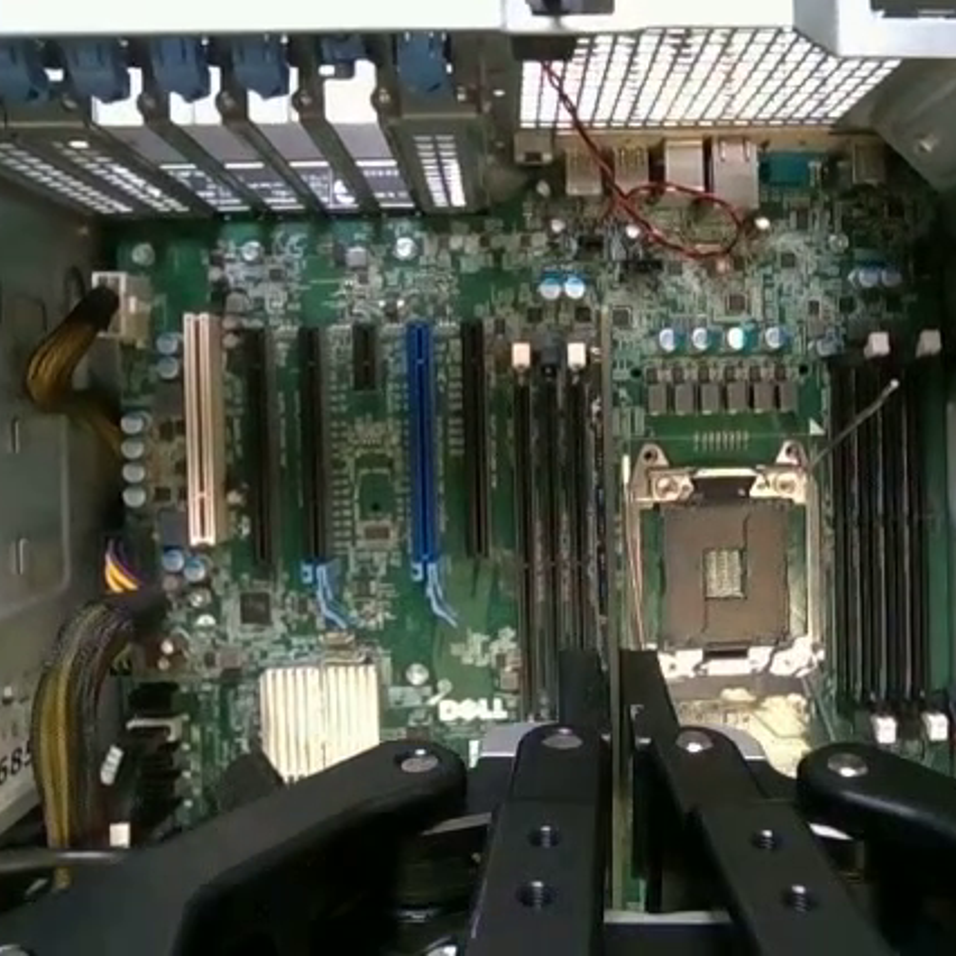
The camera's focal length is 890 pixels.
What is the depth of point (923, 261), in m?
0.352
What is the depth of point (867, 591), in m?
0.348
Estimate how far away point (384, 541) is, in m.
0.343
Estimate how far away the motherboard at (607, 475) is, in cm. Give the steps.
Actual size: about 31.2 cm
Endpoints: (125, 518), (921, 448)
Size in pixels = sqrt((921 - 125)^2 + (518 - 448)^2) = 799 px
Depth = focal length * actual size / size in pixels = 890 * 31.2 / 799 = 34.8 cm
